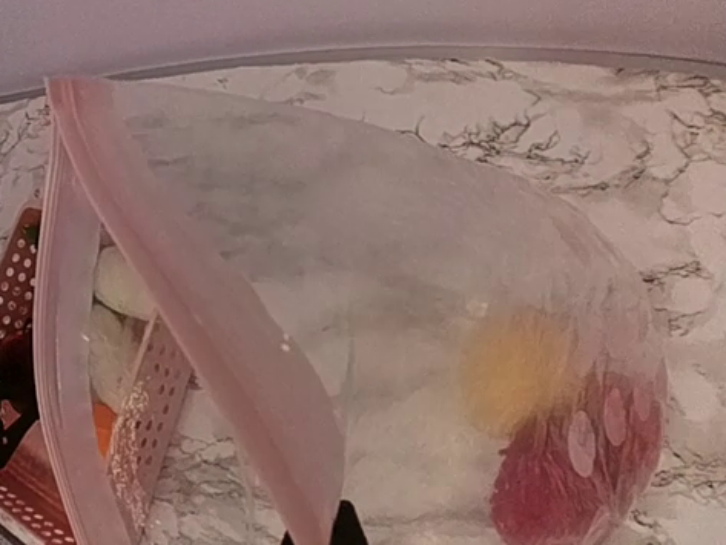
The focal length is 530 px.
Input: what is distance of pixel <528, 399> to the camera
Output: 29.4 cm
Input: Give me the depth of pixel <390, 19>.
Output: 45.2 cm
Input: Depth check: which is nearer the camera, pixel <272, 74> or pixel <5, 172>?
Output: Pixel <272, 74>
